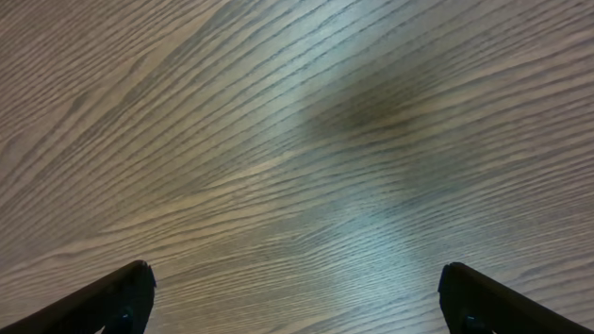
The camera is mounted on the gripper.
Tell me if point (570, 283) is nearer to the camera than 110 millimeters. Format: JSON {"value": false}
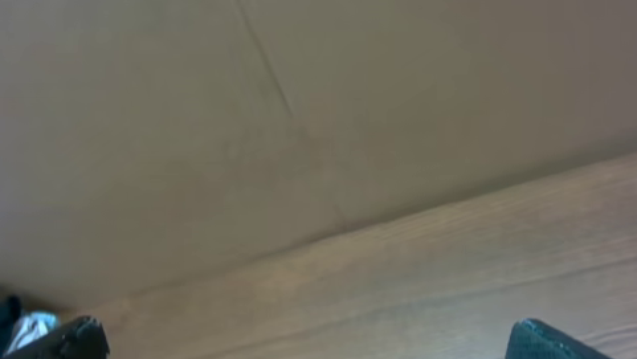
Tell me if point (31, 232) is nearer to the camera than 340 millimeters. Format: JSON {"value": false}
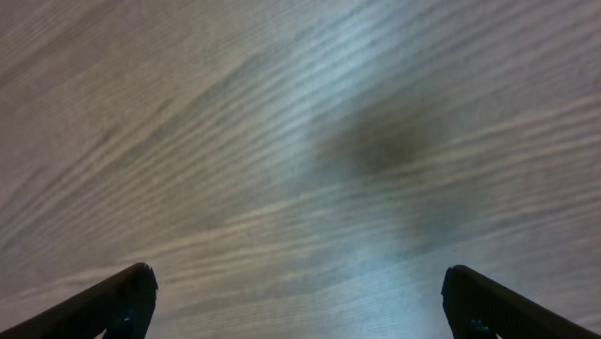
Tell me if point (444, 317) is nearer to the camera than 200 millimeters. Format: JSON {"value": false}
